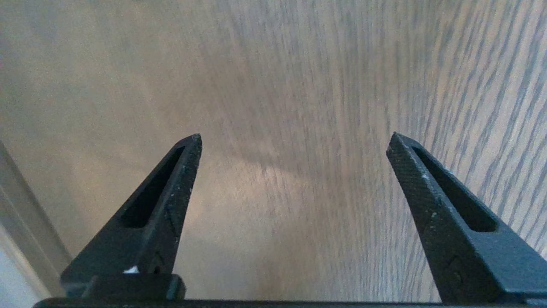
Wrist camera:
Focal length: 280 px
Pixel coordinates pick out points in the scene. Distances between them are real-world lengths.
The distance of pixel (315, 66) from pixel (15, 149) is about 0.546m.
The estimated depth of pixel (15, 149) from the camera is 0.468m.
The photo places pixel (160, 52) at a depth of 0.250m.
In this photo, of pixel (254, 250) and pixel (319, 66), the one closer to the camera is pixel (319, 66).
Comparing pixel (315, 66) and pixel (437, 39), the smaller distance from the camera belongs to pixel (437, 39).
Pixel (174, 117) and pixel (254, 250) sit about 0.174m from each other.
